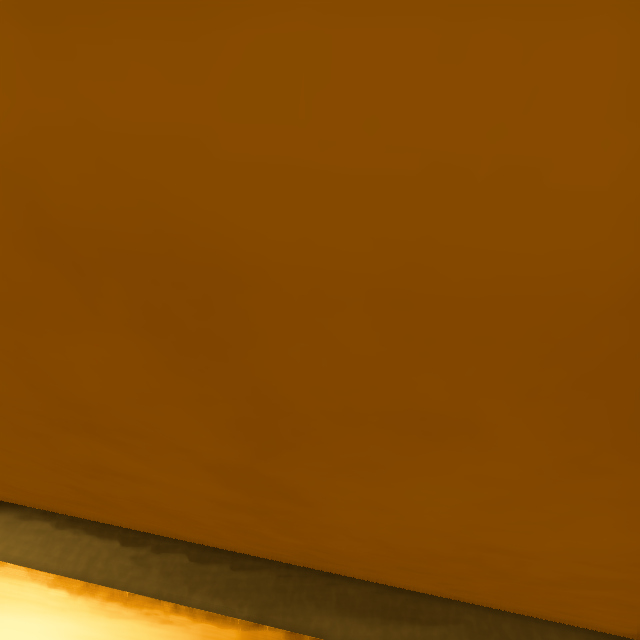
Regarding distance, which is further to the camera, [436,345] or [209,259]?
[436,345]

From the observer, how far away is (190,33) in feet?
0.558

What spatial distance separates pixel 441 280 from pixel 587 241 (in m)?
0.100

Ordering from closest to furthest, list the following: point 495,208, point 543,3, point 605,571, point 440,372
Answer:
point 543,3 → point 495,208 → point 440,372 → point 605,571

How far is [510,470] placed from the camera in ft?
1.532

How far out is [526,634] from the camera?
1429 mm

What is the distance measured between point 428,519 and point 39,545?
7.184 feet

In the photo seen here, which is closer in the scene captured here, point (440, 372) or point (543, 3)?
point (543, 3)

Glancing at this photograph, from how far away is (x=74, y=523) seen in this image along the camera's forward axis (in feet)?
5.605

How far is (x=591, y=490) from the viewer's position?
468 mm

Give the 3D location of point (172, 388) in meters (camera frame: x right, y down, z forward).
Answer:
(-0.234, 0.109, 0.465)

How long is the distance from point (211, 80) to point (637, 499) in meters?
0.770

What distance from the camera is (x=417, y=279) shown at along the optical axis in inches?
10.11

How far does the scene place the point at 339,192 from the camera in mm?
217

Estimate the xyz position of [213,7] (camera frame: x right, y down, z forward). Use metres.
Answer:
(-0.059, -0.172, 0.161)

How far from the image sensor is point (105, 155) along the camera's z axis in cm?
22.7

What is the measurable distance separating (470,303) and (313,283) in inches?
5.68

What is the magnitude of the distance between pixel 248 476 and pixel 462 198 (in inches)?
28.69

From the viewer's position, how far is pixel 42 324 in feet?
1.317

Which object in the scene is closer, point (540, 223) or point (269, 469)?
point (540, 223)

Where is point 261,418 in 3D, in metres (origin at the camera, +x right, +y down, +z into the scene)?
(-0.097, 0.163, 0.485)

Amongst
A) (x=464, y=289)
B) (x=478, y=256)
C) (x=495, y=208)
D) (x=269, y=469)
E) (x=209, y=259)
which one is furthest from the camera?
(x=269, y=469)

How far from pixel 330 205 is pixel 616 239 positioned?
8.10 inches
